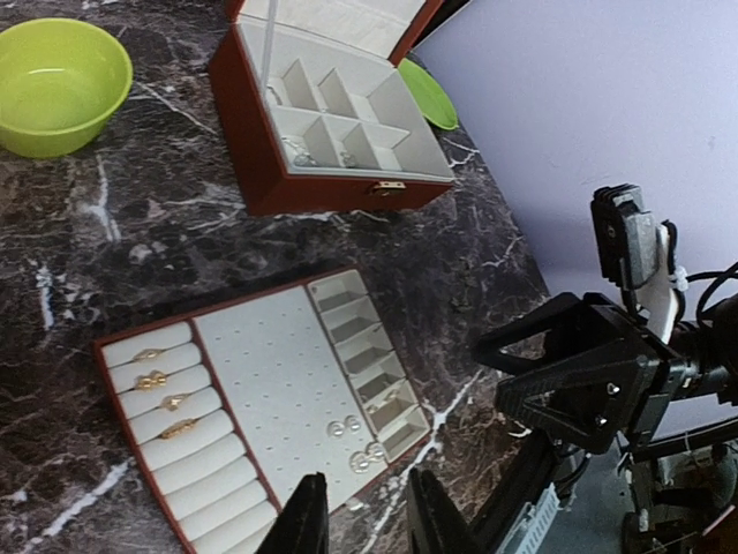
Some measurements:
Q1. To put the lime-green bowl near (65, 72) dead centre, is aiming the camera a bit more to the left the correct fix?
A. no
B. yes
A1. B

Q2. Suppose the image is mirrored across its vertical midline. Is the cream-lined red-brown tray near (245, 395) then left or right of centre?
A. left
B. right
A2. B

